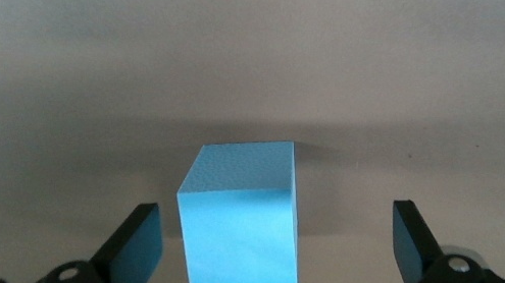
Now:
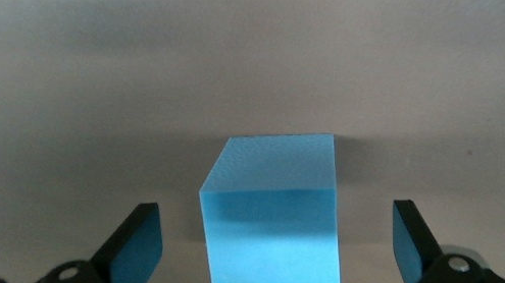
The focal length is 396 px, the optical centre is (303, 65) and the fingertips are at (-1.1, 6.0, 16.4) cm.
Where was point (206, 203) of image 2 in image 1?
[183, 203]
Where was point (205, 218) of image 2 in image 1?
[182, 216]
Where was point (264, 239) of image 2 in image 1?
[232, 233]
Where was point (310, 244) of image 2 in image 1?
[272, 236]
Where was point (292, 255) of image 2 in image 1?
[256, 245]
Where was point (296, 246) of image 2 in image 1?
[260, 237]
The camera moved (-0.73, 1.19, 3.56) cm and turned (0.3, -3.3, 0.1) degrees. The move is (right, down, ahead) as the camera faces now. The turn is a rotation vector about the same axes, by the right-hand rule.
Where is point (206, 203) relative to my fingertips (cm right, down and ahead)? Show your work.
Match in image 1: (183, 203)
Lens distortion: small
With the camera's turn undone = (183, 203) rotated by (-0.3, 3.3, -0.1) degrees = (208, 203)
Shift in x = 208 - 206 = 2 px, too small to triangulate
Depth ≈ 16.6 cm
Right of the camera = (x - centre x) · depth / focal length = (206 - 303) · 16.6 / 396 = -4.1 cm
Down from the camera = (y - centre y) · depth / focal length = (203 - 65) · 16.6 / 396 = 5.8 cm
From the fingertips = (right, down, depth) - fingertips = (-4.1, 5.8, 16.6) - (-1.1, 6.0, 16.4) = (-3.0, -0.2, 0.2) cm
Would closing now pinch that exact spot? maybe
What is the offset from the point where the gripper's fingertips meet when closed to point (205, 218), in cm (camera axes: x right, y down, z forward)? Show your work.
Match in image 1: (182, 216)
Lens distortion: small
With the camera's turn undone = (182, 216) rotated by (-0.3, 3.3, -0.1) degrees = (207, 216)
Shift in x = 207 - 205 = 2 px, too small to triangulate
Depth ≈ 16.7 cm
Right of the camera = (x - centre x) · depth / focal length = (205 - 303) · 16.7 / 396 = -4.1 cm
Down from the camera = (y - centre y) · depth / focal length = (218 - 65) · 16.7 / 396 = 6.5 cm
From the fingertips = (right, down, depth) - fingertips = (-4.1, 6.5, 16.7) - (-1.1, 6.0, 16.4) = (-3.0, 0.5, 0.3) cm
Would closing now pinch that exact spot? maybe
